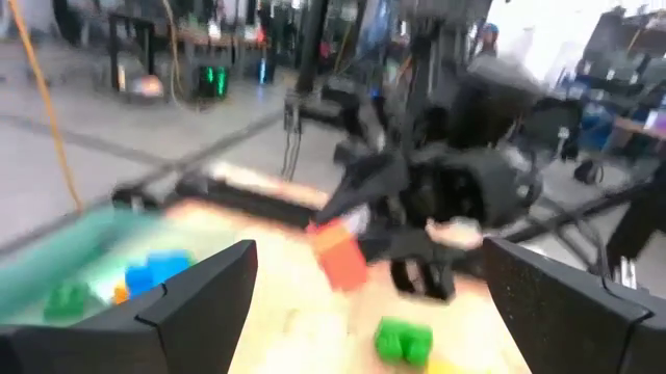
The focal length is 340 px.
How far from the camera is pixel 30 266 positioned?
333mm

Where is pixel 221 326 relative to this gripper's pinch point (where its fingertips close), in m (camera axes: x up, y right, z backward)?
(-0.014, -0.038, 0.028)

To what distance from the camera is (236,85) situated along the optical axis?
5274mm

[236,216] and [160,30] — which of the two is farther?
[160,30]

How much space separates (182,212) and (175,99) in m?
4.085

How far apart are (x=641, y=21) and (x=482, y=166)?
17.966 ft

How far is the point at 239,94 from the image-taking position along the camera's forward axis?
5.165 metres

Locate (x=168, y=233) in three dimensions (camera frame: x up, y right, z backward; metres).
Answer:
(-0.054, -0.214, -0.428)

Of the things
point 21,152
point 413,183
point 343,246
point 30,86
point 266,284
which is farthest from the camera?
point 30,86

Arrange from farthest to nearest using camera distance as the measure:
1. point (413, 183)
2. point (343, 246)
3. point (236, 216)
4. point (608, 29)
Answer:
1. point (608, 29)
2. point (236, 216)
3. point (413, 183)
4. point (343, 246)

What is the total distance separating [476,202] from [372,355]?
0.237 m

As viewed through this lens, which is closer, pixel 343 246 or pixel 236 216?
pixel 343 246

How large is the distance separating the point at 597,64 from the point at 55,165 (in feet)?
18.680

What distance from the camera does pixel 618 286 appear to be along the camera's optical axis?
0.070 metres

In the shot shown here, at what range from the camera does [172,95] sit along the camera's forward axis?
406.7 cm

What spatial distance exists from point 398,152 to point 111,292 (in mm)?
346

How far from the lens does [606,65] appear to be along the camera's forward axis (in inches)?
164.32

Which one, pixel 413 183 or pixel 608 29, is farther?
pixel 608 29

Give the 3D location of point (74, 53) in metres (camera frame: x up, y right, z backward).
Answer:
(1.739, -3.311, -4.226)

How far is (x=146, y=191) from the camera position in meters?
0.531

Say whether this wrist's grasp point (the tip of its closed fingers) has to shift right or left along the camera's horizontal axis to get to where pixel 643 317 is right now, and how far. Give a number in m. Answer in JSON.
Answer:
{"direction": "right", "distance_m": 0.044}

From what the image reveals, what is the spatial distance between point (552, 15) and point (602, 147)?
1.860 meters

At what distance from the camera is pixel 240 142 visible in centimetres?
334.0

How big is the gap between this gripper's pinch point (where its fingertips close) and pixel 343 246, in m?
0.100

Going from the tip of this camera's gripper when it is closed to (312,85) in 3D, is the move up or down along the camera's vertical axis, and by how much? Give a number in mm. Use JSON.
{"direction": "up", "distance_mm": 324}

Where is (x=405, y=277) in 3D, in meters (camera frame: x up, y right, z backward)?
(-0.078, 0.062, -0.302)

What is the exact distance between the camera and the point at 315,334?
395 millimetres
